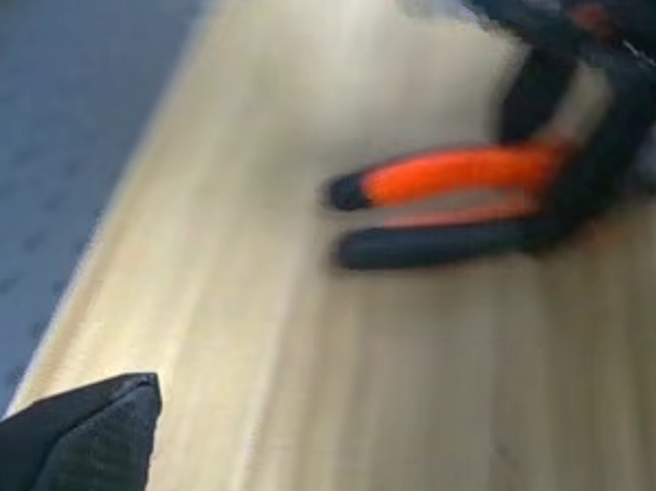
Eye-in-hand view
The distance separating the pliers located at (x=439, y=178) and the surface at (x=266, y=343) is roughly 10.1 cm.
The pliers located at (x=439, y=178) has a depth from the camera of 35.9 cm.
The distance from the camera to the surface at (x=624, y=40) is 26.6 cm.
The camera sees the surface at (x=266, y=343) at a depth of 32.0 cm.
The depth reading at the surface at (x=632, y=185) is 33.8 cm.
